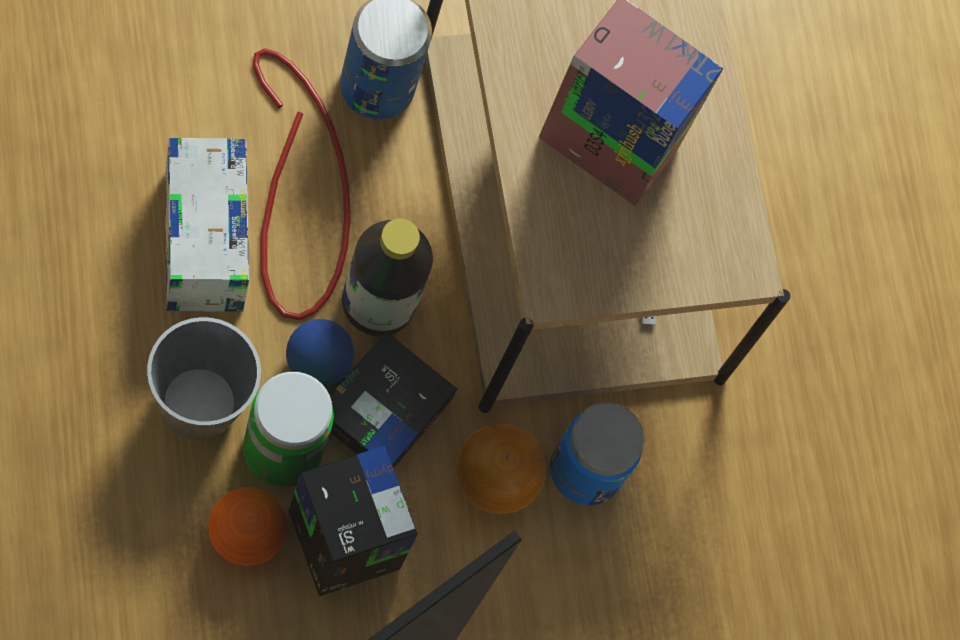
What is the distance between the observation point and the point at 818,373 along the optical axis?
2288 mm

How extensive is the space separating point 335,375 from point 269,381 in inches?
4.08

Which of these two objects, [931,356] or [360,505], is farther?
[931,356]

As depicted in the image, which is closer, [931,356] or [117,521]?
[117,521]

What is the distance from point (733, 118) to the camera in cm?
211.3

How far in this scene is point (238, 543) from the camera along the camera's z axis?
6.930 ft

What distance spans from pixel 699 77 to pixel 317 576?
520 mm

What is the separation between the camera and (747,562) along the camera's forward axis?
7.295ft

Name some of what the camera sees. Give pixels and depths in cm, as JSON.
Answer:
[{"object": "ball", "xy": [321, 351], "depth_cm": 217.0}, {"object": "can", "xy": [385, 57], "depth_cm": 219.1}]

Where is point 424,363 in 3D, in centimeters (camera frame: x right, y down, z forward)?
(-4.6, 3.6, 220.7)

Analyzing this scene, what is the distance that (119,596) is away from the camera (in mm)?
2137

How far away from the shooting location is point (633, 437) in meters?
2.14

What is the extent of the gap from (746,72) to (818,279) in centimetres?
20.2

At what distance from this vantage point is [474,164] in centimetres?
228.7

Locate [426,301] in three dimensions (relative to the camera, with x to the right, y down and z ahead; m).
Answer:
(-0.046, -0.016, 2.257)

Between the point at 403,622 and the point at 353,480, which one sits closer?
the point at 403,622

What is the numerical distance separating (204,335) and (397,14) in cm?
31.3

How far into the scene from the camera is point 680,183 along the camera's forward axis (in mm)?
2088
